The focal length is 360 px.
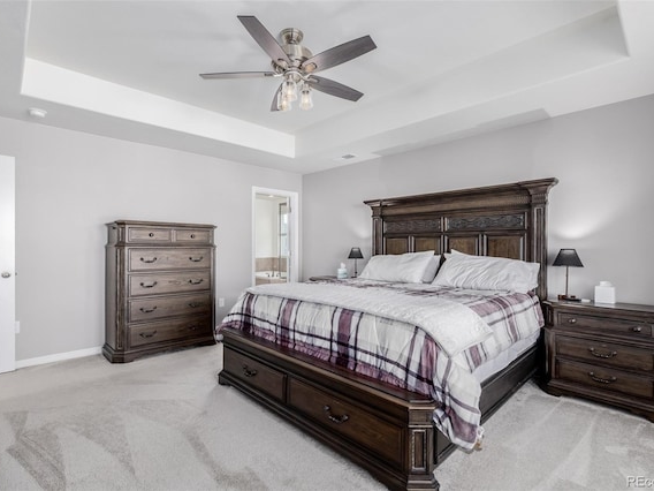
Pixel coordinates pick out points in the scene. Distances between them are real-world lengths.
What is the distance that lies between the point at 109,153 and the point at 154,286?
5.32 ft

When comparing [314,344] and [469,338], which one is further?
[314,344]

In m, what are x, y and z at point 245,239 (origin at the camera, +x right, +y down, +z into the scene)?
(-1.22, -0.10, 5.45)

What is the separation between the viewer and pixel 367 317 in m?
2.17

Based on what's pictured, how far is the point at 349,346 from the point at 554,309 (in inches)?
76.1

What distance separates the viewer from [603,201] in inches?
125

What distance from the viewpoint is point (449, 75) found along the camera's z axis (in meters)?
3.29

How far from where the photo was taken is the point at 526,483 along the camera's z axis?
186 cm

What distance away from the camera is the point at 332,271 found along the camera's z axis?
5.71m

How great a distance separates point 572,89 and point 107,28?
3.58 m

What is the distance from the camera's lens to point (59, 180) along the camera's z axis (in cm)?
389

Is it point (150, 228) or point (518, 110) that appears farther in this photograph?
point (150, 228)

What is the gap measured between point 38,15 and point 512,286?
13.7 feet

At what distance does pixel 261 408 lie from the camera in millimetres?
2711

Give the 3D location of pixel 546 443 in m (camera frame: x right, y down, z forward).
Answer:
(1.37, 1.23, 2.23)

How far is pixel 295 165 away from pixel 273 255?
381cm

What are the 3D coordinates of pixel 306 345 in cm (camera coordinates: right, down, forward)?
(-14, 69, 252)

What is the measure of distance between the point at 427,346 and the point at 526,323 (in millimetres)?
1464

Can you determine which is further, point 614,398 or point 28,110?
point 28,110

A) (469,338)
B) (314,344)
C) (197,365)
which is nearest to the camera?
(469,338)

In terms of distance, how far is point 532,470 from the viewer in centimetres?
196

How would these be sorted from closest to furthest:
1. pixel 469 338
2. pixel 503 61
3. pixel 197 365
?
pixel 469 338
pixel 503 61
pixel 197 365

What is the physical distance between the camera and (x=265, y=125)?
15.2 feet
